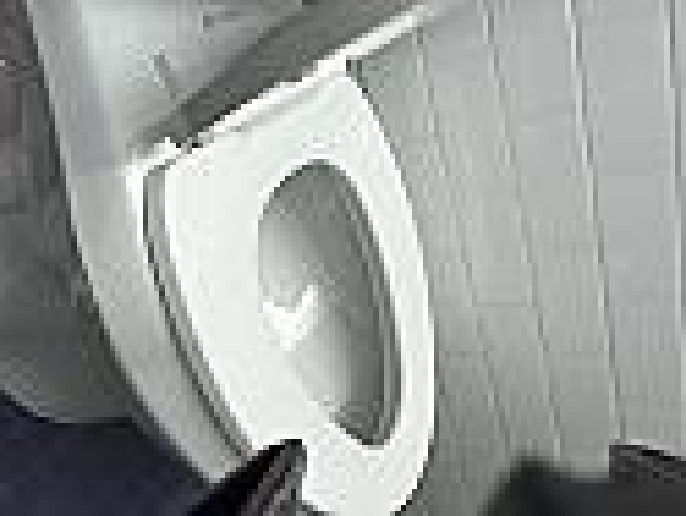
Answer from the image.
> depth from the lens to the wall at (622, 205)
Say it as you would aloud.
fifty-five centimetres
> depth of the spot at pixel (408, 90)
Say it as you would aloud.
sixty-one centimetres
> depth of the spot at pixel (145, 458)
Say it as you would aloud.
seventy-six centimetres
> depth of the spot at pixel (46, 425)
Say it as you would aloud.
sixty-four centimetres
